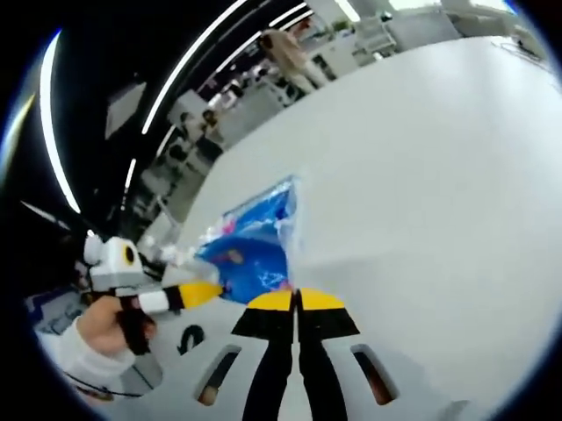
Camera distance of the point at [427, 124]? Report lengths in millimeters.
=> ~250 mm
How far away does the point at [176, 189] sit from the point where this was shot? Report lengths in millimeters.
=> ~4215 mm
Judging from the image, how far is the point at [302, 281] from the point at [173, 157]? Report lengths in millimeters.
=> ~4992 mm
Which is the more distant of the point at [429, 217] and the point at [302, 281]?
=> the point at [302, 281]
